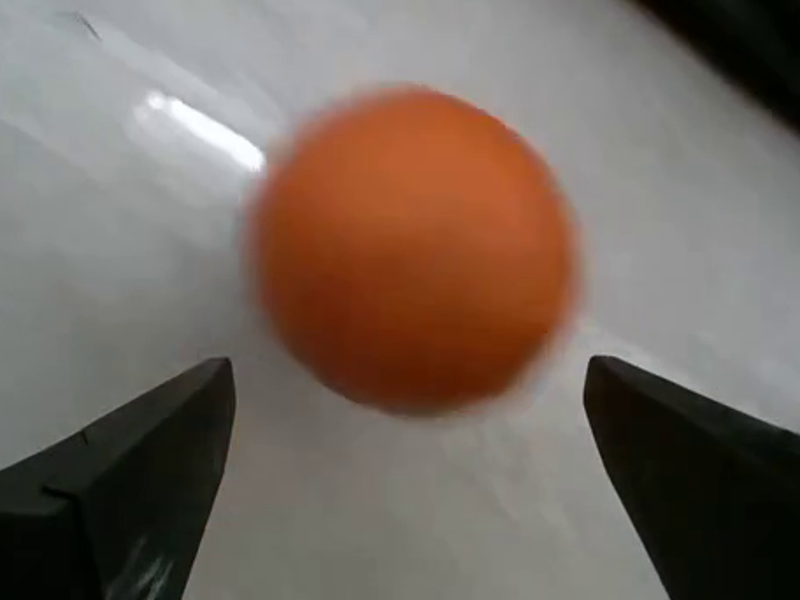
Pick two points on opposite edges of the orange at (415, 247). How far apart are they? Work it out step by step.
Real size ≈ 6.8 cm
Opposite edges: (307, 365), (518, 135)
Apparent size = √((518 − 307)² + (365 − 135)²) = 312 px
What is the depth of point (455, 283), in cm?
11.1
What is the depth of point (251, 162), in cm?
16.7
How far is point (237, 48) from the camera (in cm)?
16.4
